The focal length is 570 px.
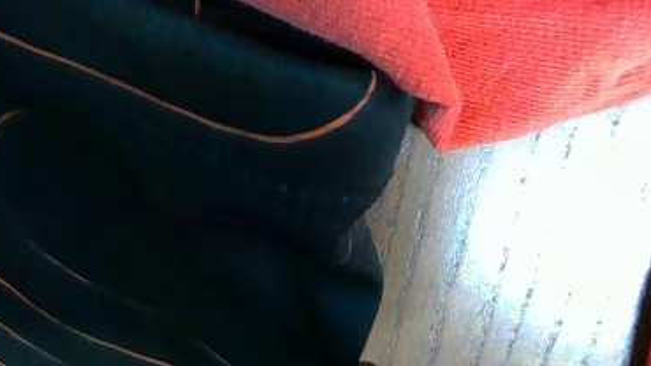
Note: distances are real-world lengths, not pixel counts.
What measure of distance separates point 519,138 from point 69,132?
75mm

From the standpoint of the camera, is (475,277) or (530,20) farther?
(475,277)

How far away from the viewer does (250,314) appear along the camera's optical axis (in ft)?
0.34

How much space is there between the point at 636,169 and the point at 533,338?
0.117 ft

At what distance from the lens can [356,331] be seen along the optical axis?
10.2cm

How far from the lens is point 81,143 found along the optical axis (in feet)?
0.32

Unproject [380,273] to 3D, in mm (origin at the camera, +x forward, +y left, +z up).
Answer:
(102, -10, -16)

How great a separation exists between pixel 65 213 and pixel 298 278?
0.04 meters

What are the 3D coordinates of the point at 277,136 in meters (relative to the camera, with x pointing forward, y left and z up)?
(0.091, 0.008, 0.007)

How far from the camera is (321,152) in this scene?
0.299ft

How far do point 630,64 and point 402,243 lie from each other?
45mm

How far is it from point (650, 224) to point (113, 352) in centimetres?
10.2

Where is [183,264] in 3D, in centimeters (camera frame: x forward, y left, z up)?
(10.2, 2.5, -1.5)

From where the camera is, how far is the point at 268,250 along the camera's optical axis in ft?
0.32

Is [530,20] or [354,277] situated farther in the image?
[354,277]

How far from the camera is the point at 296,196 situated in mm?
94

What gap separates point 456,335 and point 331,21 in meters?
0.06

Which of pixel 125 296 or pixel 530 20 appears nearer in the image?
pixel 530 20

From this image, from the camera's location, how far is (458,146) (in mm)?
90

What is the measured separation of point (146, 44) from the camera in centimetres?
9.0

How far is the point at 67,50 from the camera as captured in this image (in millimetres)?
92
